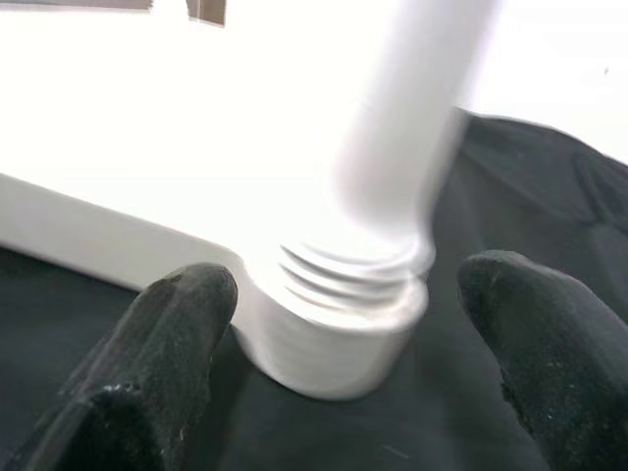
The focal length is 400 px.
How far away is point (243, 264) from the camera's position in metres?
0.113

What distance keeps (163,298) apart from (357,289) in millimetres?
49

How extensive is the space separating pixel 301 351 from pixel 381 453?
3.4 cm

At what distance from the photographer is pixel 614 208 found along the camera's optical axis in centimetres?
34.3

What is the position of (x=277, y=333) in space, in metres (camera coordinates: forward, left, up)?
(0.108, 0.010, -0.028)

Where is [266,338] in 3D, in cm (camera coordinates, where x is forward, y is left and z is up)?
(11.0, 1.3, -3.0)

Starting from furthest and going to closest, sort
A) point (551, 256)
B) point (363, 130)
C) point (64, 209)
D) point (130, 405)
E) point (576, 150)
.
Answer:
point (576, 150), point (551, 256), point (64, 209), point (363, 130), point (130, 405)

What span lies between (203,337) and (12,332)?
7.2cm

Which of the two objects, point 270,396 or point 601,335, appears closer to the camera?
point 601,335

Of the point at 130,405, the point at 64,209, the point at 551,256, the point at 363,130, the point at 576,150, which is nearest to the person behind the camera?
the point at 130,405

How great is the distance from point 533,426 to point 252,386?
73 mm

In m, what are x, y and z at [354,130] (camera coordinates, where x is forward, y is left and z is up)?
(0.091, -0.009, 0.022)

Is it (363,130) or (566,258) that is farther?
(566,258)

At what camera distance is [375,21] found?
79 millimetres

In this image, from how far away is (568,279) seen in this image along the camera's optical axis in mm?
74

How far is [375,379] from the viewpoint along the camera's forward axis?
0.413 feet

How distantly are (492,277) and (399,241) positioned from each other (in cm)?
2.5

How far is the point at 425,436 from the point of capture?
0.366ft

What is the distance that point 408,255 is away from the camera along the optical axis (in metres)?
0.108

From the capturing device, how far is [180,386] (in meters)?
0.067

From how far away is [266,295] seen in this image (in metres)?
0.104

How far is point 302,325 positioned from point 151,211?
6.5 cm

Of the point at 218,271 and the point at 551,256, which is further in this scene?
the point at 551,256
